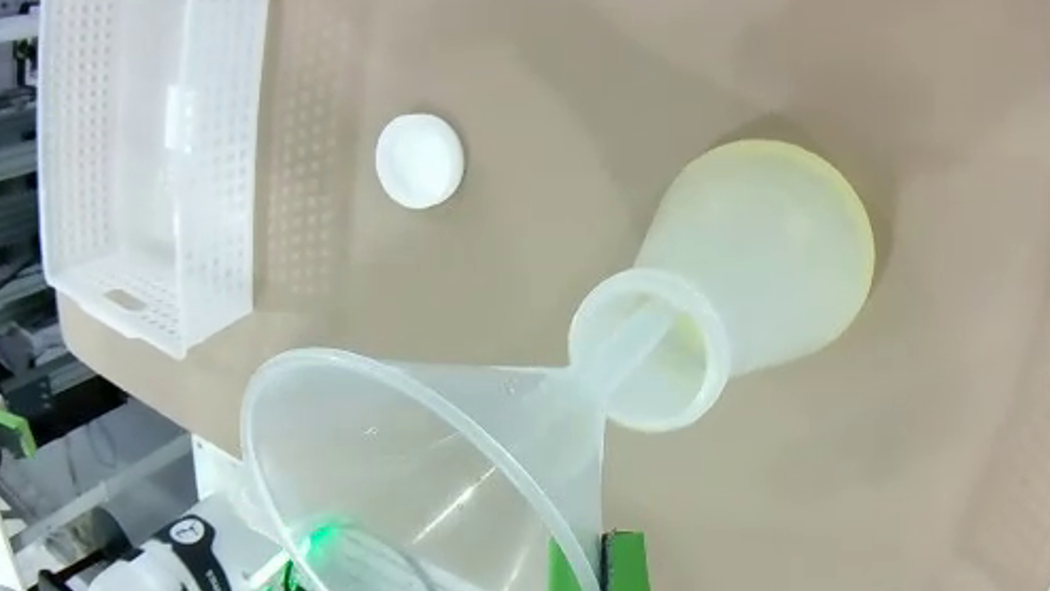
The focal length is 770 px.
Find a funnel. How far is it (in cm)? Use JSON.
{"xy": [417, 485], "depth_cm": 18.6}
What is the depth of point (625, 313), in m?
0.22
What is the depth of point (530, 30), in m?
0.37
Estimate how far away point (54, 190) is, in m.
0.51
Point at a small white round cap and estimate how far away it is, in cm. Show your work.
Location: (421, 160)
Edge pixels: (410, 113), (429, 207)
Apparent size = √((429 - 410)² + (207 - 113)²) = 96 px
Actual size ≈ 5.5 cm
Depth = focal length × actual size / apparent size = 770 × 5.5 / 96 = 44.1 cm
